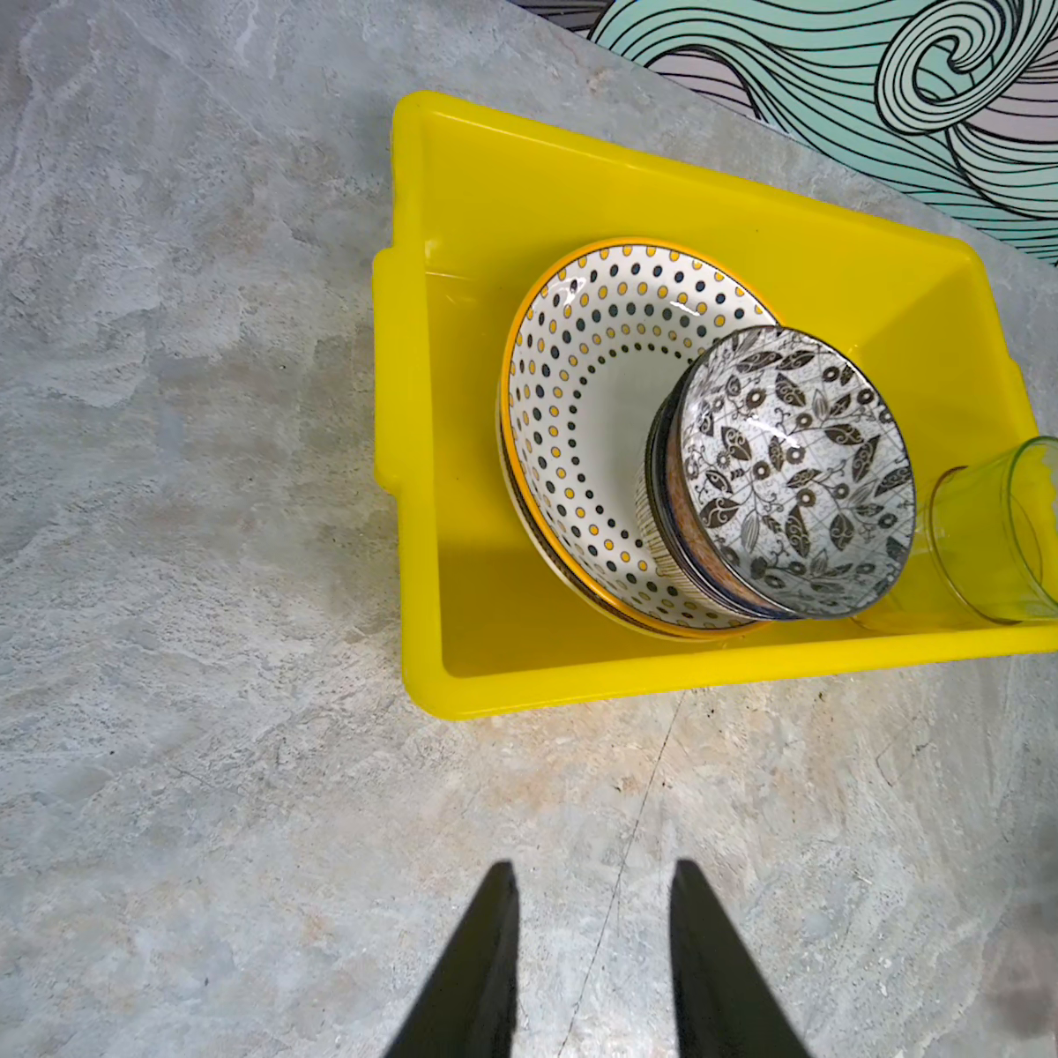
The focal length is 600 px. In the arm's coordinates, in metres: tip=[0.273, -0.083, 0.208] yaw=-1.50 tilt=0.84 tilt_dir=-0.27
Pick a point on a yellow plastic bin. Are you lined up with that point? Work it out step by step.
Yellow plastic bin: pixel (508, 189)
Going straight down, the gripper lands at: (429, 799)
Offset right in the picture ≈ 0.008 m
Offset up in the picture ≈ 0.262 m
Picture right, in the arm's axes = (cos(yaw), sin(yaw)) = (cos(-1.50), sin(-1.50)) = (0.071, -0.997)
Picture up, in the arm's axes = (-sin(yaw), cos(yaw)) = (0.997, 0.071)
Move = offset right × picture right + offset up × picture up = 0.008 × (0.071, -0.997) + 0.262 × (0.997, 0.071) = (0.262, 0.011) m
New position = tip + move = (0.273, -0.083) + (0.262, 0.011) = (0.535, -0.072) m
Length of the move = √(0.262² + 0.011²) = 0.262 m
Lined up (within 0.02 m)? 0.262 ≥ 0.02, so no
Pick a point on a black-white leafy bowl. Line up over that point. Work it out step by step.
Black-white leafy bowl: pixel (795, 482)
Going straight down, the gripper lands at: (429, 799)
Offset right in the picture ≈ 0.153 m
Offset up in the picture ≈ 0.136 m
Picture right, in the arm's axes = (cos(yaw), sin(yaw)) = (cos(-1.50), sin(-1.50)) = (0.071, -0.997)
Picture up, in the arm's axes = (-sin(yaw), cos(yaw)) = (0.997, 0.071)
Move = offset right × picture right + offset up × picture up = 0.153 × (0.071, -0.997) + 0.136 × (0.997, 0.071) = (0.146, -0.143) m
New position = tip + move = (0.273, -0.083) + (0.146, -0.143) = (0.419, -0.226) m
Length of the move = √(0.146² + (-0.143)²) = 0.204 m
Lined up to begin with (within 0.02 m)? 0.204 ≥ 0.02, so no
